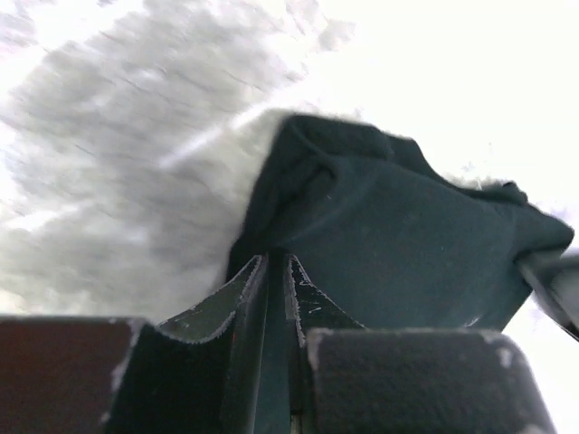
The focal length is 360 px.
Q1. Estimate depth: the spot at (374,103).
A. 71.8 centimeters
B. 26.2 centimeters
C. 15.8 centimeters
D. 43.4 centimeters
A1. C

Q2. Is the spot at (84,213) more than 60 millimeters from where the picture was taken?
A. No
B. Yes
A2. B

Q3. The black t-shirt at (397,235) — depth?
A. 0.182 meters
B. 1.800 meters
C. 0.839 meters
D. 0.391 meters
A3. A

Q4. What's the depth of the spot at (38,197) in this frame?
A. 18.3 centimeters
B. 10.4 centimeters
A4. B

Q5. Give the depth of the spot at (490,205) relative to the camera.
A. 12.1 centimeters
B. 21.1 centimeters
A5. B

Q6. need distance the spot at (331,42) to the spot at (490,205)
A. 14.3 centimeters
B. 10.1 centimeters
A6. A

